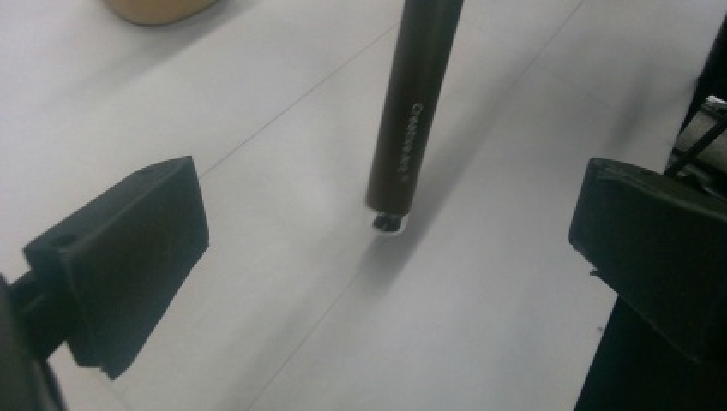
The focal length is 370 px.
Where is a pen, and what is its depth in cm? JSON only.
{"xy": [431, 19], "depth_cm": 11.7}
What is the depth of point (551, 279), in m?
0.188
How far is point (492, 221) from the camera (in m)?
0.200
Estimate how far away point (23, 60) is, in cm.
20.6
